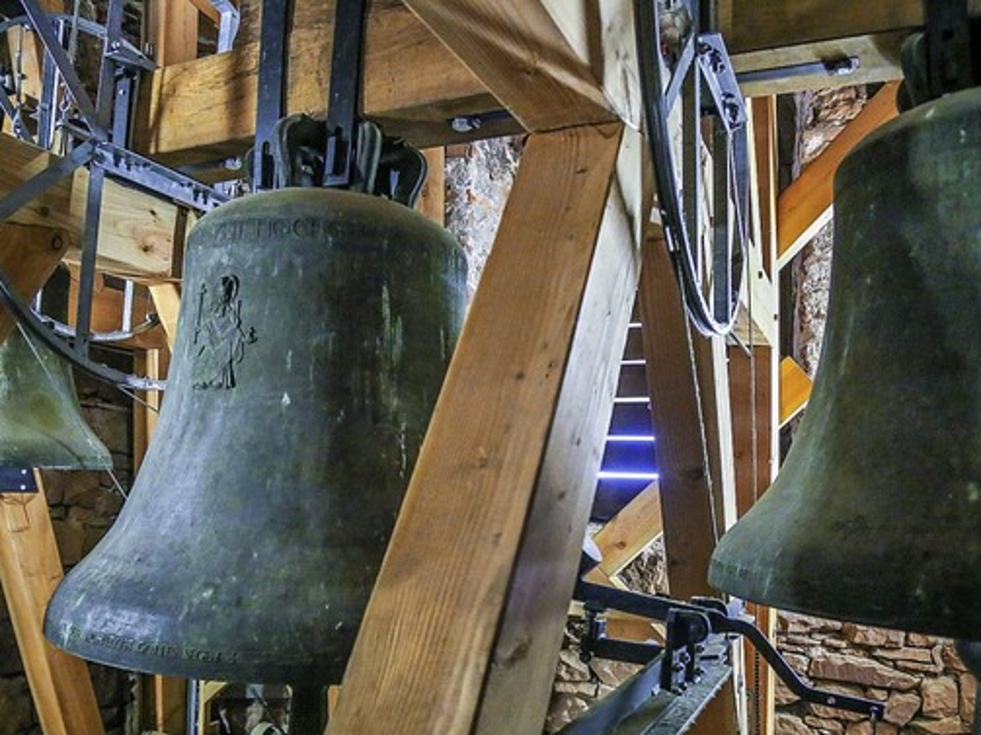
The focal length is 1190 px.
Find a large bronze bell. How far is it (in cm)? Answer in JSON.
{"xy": [950, 402], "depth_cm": 162.9}
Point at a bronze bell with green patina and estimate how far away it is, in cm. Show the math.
Location: (275, 441)
Endpoints: (178, 671), (377, 199)
Size in pixels = sqrt((377 - 178)**2 + (671 - 199)**2) = 512 px
Physical size ~ 79.5 cm
Distance from the camera = focal length * physical size / size in pixels = 1190 * 79.5 / 512 = 184.8 cm
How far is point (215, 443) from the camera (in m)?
1.86
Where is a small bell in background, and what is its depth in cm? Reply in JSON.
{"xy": [4, 418], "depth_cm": 293.8}
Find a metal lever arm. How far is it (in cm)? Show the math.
Location: (722, 626)
Endpoints: (582, 580), (882, 708)
Size in pixels = sqrt((882 - 582)**2 + (708 - 580)**2) = 326 px
Physical size ~ 65.6 cm
Distance from the camera = focal length * physical size / size in pixels = 1190 * 65.6 / 326 = 239.5 cm
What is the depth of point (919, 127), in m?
1.71
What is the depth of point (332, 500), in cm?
179.6
